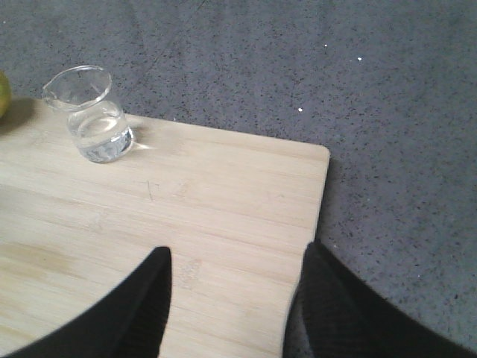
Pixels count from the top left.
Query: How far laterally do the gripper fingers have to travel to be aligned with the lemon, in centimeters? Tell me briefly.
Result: 19.9cm left, approximately.
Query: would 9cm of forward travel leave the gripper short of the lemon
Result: yes
